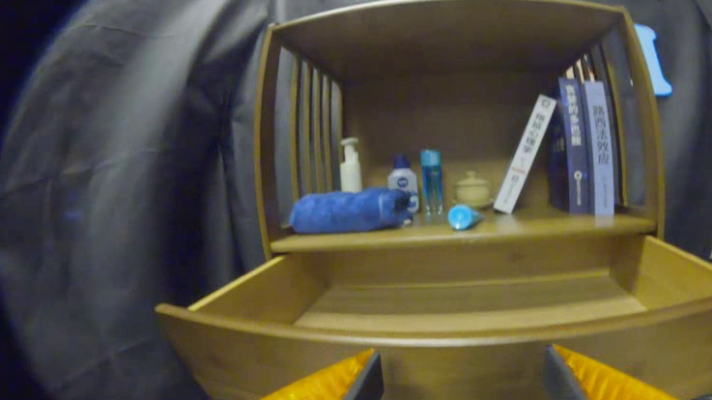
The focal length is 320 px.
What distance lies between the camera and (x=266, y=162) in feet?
1.434

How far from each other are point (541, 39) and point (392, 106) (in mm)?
379

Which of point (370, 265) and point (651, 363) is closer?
point (651, 363)

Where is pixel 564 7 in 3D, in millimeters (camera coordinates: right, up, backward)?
(263, 352, -312)

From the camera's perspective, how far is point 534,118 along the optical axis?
471 millimetres

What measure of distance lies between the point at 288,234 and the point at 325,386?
381 mm

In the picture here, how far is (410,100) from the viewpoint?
2.334ft

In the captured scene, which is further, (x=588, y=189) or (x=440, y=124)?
(x=440, y=124)

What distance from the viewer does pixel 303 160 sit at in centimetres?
57.1

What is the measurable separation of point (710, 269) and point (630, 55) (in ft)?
1.174

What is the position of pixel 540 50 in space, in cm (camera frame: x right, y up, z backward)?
(32.6, 35.9, -48.6)

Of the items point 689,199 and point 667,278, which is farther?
point 689,199

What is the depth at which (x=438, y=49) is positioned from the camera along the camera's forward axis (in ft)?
1.786

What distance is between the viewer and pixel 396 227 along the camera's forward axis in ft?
1.521

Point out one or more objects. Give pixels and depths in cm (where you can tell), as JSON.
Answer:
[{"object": "drawer", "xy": [466, 328]}, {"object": "rolled blue towel", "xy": [350, 211], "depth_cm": 44.6}, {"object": "little cream lidded jar", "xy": [472, 188], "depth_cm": 57.5}, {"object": "tall clear blue bottle", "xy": [431, 181]}, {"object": "white book", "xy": [525, 155], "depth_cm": 48.1}, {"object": "white pump bottle", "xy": [350, 165], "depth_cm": 64.9}]

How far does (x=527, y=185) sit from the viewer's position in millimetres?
630

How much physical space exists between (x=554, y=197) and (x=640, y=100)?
0.316 m

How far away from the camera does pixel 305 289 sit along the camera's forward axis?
46.4 cm
